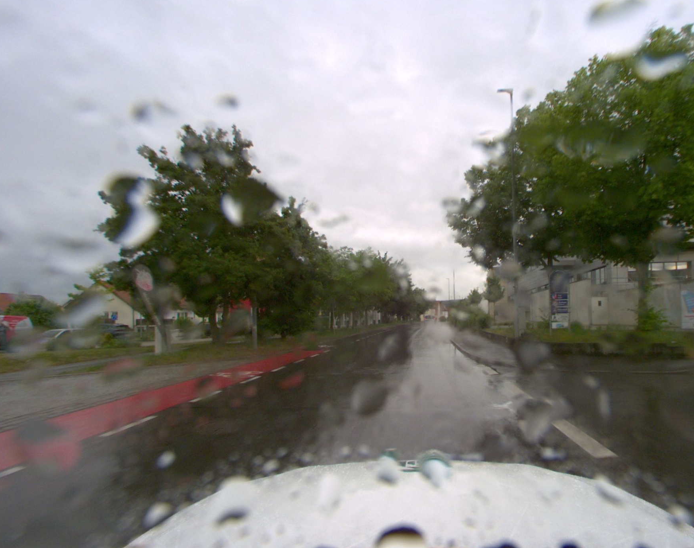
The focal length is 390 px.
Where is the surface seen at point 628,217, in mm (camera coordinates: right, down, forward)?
(8730, -1783, 10901)

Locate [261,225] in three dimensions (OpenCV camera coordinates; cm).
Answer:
(-344, -194, 1750)

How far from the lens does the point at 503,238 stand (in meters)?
15.9

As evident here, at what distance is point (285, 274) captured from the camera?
727 inches

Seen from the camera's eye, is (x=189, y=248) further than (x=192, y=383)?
Yes

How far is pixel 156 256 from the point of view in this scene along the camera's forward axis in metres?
15.8

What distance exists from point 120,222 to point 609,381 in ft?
55.2

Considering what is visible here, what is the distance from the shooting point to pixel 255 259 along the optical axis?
15739mm

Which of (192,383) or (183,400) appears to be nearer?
(183,400)

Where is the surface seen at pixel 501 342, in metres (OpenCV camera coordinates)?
(7.41, 3.23, 17.27)

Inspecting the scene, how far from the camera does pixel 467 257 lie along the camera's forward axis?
18.3 meters

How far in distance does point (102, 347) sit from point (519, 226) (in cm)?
2003

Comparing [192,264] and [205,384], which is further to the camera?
[192,264]

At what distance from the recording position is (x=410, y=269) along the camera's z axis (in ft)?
214

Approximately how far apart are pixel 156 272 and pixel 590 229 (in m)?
15.7

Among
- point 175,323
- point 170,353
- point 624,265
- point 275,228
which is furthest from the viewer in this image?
point 175,323

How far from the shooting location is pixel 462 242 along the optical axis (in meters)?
17.9

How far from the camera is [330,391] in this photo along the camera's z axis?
7.89 metres

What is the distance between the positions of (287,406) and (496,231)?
15.0m

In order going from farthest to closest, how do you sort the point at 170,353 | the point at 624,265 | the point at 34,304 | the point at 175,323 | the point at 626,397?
1. the point at 175,323
2. the point at 34,304
3. the point at 170,353
4. the point at 624,265
5. the point at 626,397

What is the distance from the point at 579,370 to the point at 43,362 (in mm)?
17412

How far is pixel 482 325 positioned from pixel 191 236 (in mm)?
17708

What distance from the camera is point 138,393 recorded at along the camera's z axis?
852 centimetres
